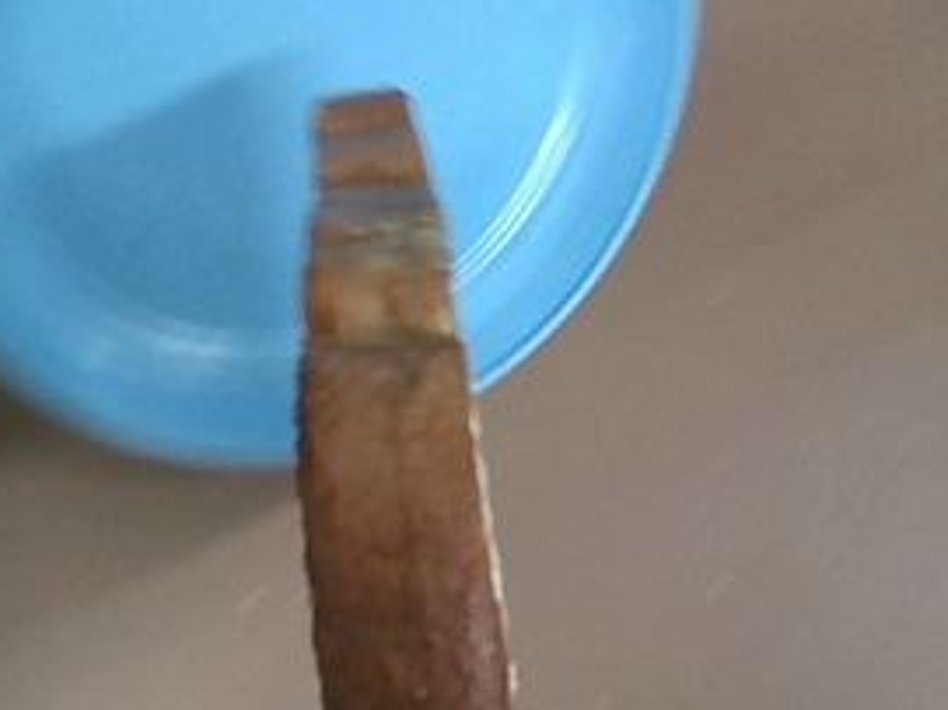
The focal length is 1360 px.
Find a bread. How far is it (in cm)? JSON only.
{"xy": [407, 585], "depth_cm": 12.9}
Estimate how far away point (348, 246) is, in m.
0.160
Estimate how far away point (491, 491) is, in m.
0.419
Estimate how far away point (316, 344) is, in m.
0.146
